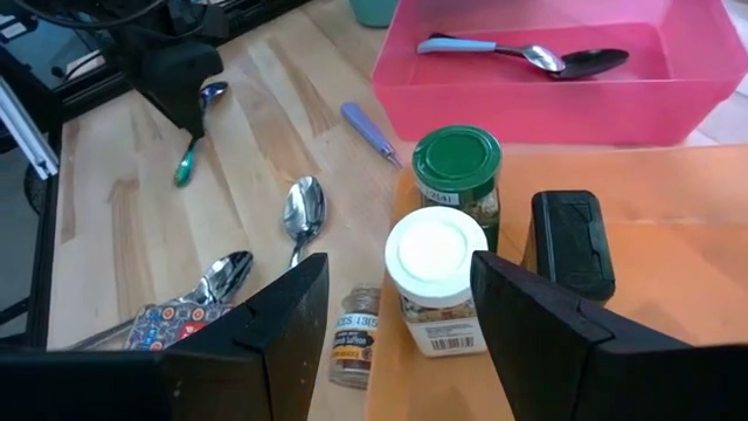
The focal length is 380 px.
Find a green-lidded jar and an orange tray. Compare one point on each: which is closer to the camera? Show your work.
Green-lidded jar: at (458, 151), depth ≈ 19.3 cm
Orange tray: at (671, 193), depth ≈ 24.1 cm
Compare the depths: 19.3 < 24.1
Closer to the camera: green-lidded jar
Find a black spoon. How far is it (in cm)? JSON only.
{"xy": [590, 62], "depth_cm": 33.8}
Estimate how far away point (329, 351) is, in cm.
26.0
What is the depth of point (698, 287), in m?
0.230
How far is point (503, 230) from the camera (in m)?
0.281
